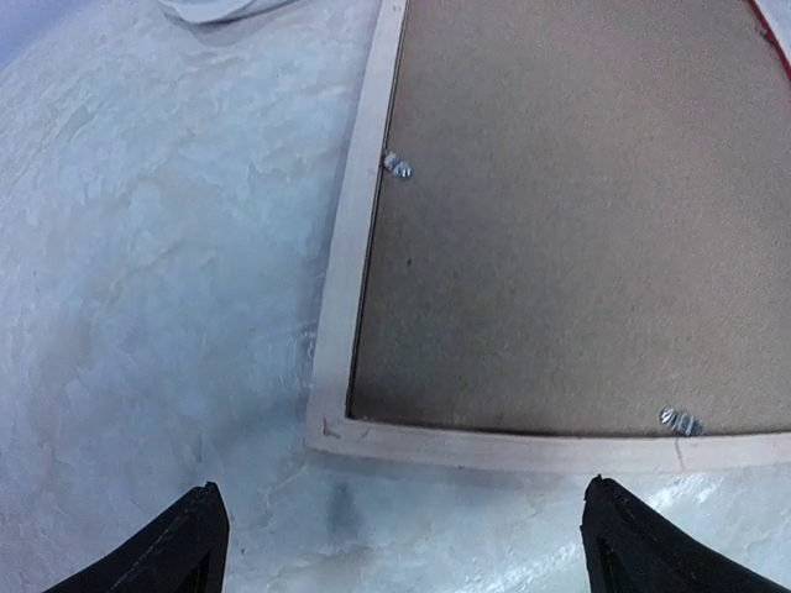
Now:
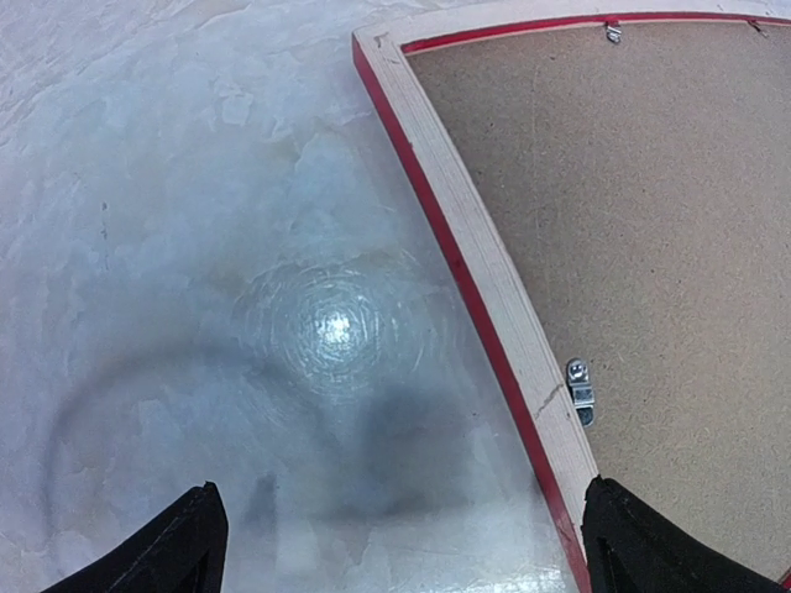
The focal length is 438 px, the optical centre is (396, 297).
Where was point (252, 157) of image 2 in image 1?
[106, 213]
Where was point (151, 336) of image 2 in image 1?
[67, 341]
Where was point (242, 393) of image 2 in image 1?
[117, 357]
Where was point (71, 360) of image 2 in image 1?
[29, 374]
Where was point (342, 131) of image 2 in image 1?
[152, 176]
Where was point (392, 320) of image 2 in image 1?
[190, 282]
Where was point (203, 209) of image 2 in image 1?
[84, 254]
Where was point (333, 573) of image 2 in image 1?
[187, 473]
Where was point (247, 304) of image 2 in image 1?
[113, 302]
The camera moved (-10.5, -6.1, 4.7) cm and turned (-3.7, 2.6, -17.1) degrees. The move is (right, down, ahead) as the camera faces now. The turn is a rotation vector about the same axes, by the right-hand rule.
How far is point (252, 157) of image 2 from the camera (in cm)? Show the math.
In image 1: (106, 213)
Lens distortion: too large to triangulate
Depth by eye ≈ 16.4 cm
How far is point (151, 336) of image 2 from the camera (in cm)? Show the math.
In image 1: (67, 341)
Lens distortion: too large to triangulate
Depth by eye ≈ 14.7 cm
